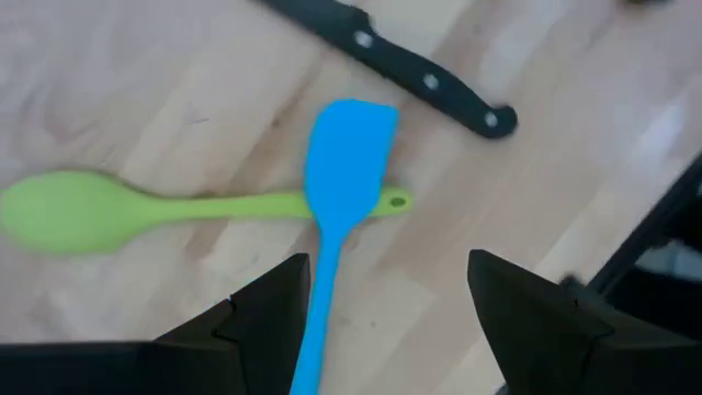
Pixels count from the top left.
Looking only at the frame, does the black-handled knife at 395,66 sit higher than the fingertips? Yes
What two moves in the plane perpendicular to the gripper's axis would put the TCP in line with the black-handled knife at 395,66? Right: 0.010 metres; up: 0.058 metres
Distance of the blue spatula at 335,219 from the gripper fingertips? Approx. 0.078 metres
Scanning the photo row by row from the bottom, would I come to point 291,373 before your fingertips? Yes
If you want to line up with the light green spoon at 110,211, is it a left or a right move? Left
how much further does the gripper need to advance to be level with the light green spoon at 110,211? Approx. 0.070 metres
